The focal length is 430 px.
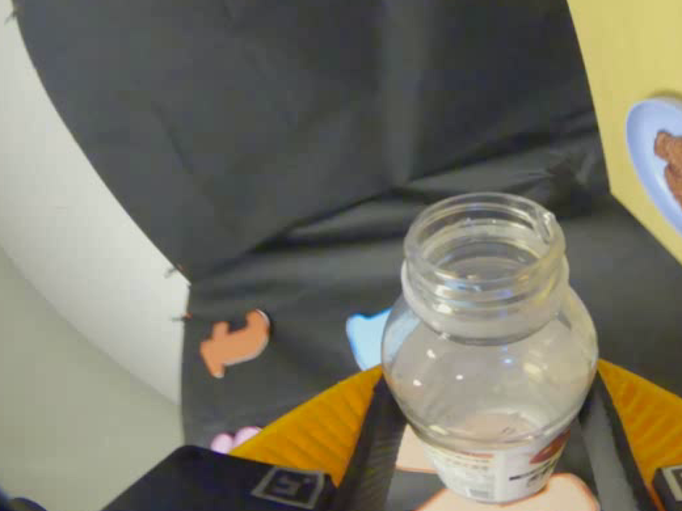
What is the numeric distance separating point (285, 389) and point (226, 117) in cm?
72.7

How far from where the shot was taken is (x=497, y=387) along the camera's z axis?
3.98 inches

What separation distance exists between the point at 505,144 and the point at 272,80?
0.568 m

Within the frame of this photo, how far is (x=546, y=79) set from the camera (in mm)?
771

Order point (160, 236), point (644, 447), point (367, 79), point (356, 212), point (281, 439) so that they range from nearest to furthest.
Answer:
point (644, 447) < point (281, 439) < point (367, 79) < point (356, 212) < point (160, 236)

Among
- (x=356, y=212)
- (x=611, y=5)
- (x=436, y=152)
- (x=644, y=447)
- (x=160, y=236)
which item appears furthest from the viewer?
(x=160, y=236)

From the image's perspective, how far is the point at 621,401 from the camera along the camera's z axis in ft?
0.325

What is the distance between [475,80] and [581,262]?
1.611 ft

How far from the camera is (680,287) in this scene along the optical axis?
0.514m

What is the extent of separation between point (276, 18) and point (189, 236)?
2.811ft

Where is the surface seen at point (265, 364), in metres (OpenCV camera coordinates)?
(-0.212, 0.318, 1.075)

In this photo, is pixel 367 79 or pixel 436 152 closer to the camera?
pixel 367 79

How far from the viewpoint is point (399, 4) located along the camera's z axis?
0.674 metres

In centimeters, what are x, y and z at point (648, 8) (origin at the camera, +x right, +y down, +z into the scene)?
(25.5, -25.7, 24.8)

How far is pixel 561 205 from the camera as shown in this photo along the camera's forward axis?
2.419 ft

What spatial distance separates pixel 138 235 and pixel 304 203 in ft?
2.677

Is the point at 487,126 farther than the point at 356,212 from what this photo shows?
No

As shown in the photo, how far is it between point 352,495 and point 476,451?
4.6cm

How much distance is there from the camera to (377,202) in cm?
112.0

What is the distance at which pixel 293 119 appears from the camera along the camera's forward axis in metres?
0.953

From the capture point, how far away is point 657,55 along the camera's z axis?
0.282 metres

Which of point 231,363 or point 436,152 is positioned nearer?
point 436,152

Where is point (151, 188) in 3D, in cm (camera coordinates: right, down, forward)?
(-59.1, -19.8, 120.1)
